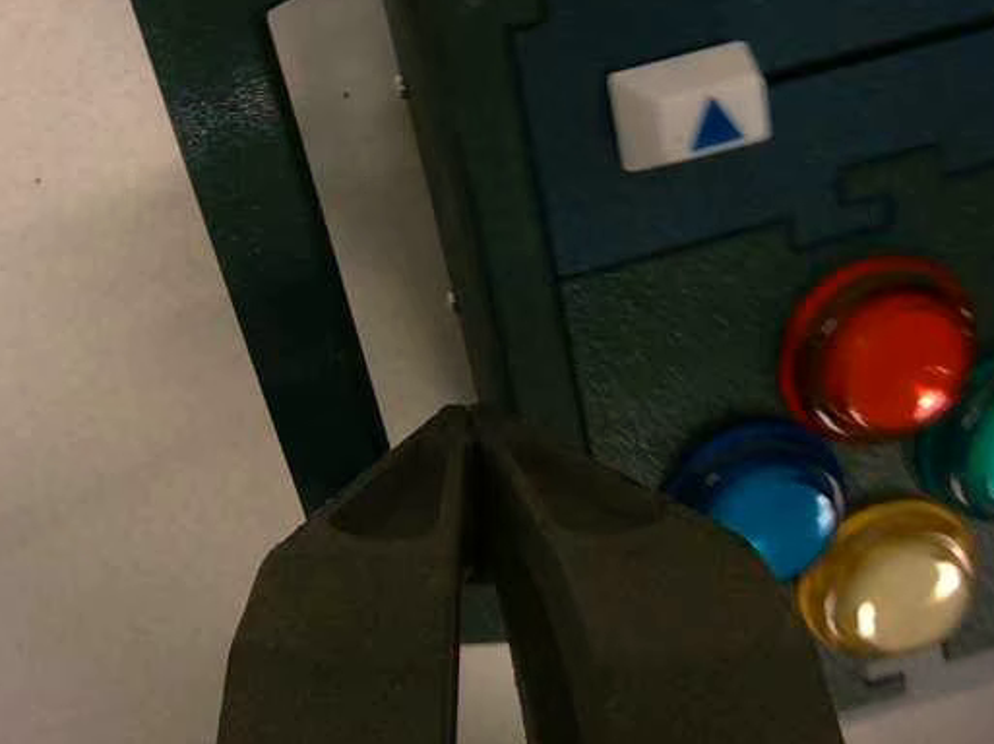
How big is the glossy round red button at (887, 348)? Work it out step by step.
Real size: about 2.8 cm
Edge pixels: (783, 348), (973, 348)
Size in the image = 973 - 783 = 190 px
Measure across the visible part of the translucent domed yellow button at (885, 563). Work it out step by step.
Real size: about 2.7 cm
Edge pixels: (885, 504), (885, 653)
Size in the image = 653 - 504 = 149 px
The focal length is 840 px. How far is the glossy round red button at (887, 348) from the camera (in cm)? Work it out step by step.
Depth = focal length * real size / size in the image = 840 * 2.8 / 190 = 12.4 cm
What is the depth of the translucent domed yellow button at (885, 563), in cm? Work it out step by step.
Depth = focal length * real size / size in the image = 840 * 2.7 / 149 = 15.2 cm
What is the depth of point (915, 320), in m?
0.127
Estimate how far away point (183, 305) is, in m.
0.218
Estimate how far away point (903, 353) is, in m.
0.128
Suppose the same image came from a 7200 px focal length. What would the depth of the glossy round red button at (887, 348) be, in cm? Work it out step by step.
Depth = focal length * real size / size in the image = 7200 * 2.8 / 190 = 106.1 cm
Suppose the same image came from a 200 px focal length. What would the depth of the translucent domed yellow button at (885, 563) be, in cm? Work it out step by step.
Depth = focal length * real size / size in the image = 200 * 2.7 / 149 = 3.6 cm
